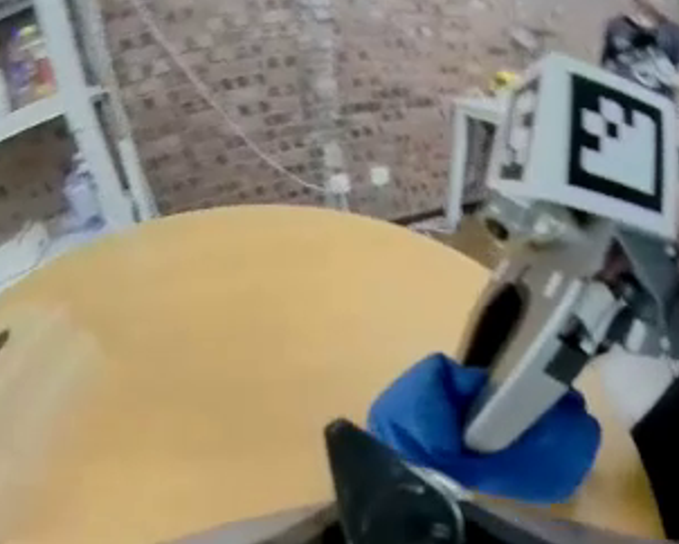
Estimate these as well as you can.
farther one between the point at (120,297) and the point at (536,349) - The point at (120,297)
measured depth of the cloth at (446,425) - 15.0 cm
dist the cloth at (446,425) to the point at (459,464) - 2.5 cm
the point at (459,464) z-depth - 15.0 cm
the point at (477,286) camera depth - 39.2 cm
the point at (574,464) range from camera - 14.2 cm
the point at (547,82) depth (from camera) - 11.7 cm
